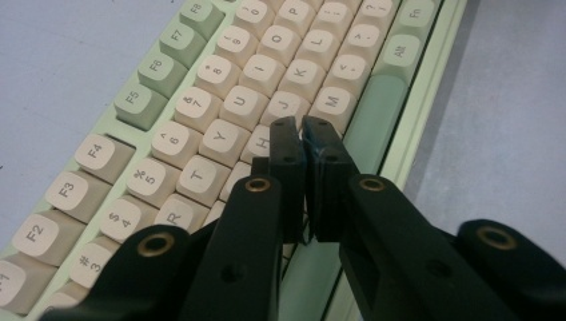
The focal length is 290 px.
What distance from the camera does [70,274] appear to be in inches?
4.19

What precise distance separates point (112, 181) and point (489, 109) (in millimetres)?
180

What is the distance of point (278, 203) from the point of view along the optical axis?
0.071 metres

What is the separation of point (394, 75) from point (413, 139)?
3.0 centimetres

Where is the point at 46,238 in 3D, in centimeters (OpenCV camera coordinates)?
(-9.2, 3.0, 11.2)

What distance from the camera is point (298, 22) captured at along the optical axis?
14.3 cm

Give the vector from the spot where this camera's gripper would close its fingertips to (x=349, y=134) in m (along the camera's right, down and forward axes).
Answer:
(0.023, -0.006, 0.013)

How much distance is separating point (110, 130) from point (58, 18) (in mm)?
163

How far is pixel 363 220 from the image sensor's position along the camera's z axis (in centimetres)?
6.8

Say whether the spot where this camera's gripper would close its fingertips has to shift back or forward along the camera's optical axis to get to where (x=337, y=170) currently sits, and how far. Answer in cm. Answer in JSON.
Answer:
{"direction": "back", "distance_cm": 2.6}

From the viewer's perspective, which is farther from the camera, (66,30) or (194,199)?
(66,30)

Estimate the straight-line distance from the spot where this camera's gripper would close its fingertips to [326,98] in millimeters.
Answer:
32

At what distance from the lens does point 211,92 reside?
133mm

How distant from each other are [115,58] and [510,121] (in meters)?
0.239

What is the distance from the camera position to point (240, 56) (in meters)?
0.138

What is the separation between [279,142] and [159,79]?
7.6 centimetres

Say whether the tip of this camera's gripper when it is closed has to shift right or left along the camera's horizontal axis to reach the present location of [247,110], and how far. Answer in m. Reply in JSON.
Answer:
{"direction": "left", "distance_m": 0.020}

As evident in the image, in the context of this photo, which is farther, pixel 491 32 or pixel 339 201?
pixel 491 32

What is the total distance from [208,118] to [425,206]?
105mm

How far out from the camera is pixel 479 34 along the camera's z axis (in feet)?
0.523

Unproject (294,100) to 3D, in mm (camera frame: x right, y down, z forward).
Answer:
(5, -26, 126)

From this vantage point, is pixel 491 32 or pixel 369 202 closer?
pixel 369 202

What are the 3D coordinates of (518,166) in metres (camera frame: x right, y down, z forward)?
(0.107, 0.002, 0.130)

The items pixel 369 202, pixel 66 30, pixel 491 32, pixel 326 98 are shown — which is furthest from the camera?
pixel 66 30

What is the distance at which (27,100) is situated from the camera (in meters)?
0.196

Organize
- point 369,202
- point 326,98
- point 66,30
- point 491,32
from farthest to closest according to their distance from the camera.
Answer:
point 66,30 > point 491,32 > point 326,98 > point 369,202

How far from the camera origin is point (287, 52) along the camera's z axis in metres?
0.139
